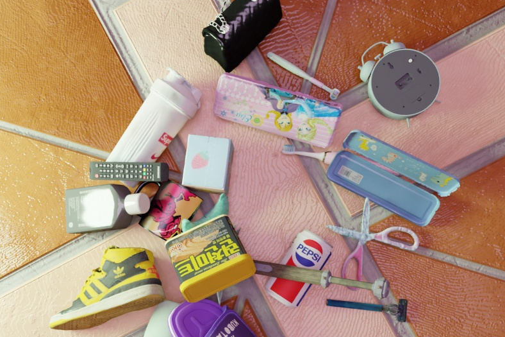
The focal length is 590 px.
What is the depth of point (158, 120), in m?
1.043
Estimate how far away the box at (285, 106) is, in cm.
109.5
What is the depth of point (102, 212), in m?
1.049
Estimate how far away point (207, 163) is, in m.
1.030
